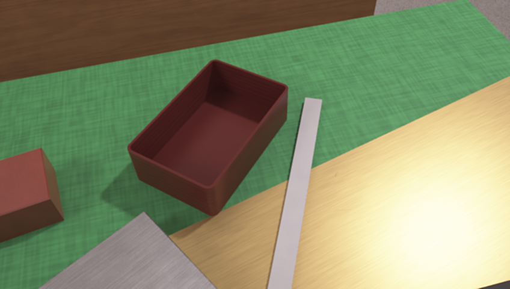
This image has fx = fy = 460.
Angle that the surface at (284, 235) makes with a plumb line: 90°
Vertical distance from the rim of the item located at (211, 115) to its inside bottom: 29 mm
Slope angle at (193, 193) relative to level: 90°
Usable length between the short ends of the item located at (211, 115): 102 mm
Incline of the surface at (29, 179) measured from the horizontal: 0°
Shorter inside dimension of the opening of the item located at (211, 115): 64 mm
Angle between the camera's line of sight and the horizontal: 50°
